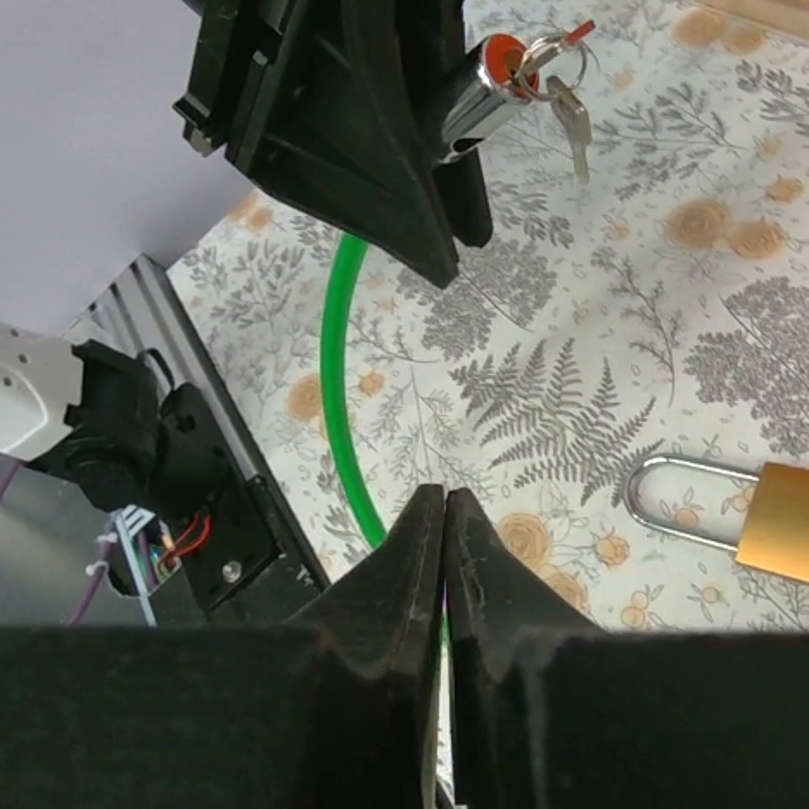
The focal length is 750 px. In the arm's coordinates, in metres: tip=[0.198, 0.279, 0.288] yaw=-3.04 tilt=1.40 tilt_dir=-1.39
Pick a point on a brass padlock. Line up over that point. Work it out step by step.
Brass padlock: pixel (801, 505)
Where the gripper would land: (699, 693)
Error right in the picture ≈ 0.066 m
Error up in the picture ≈ 0.082 m
Picture right, in the arm's axes = (cos(yaw), sin(yaw)) = (cos(-3.04), sin(-3.04)) = (-0.995, -0.101)
Picture up, in the arm's axes = (-sin(yaw), cos(yaw)) = (0.101, -0.995)
Move = error right × picture right + error up × picture up = 0.066 × (-0.995, -0.101) + 0.082 × (0.101, -0.995) = (-0.057, -0.088) m
New position = tip + move = (0.198, 0.279) + (-0.057, -0.088) = (0.141, 0.191) m
Length of the move = √((-0.057)² + (-0.088)²) = 0.105 m
Lined up to begin with (within 0.02 m)? 0.105 ≥ 0.02, so no
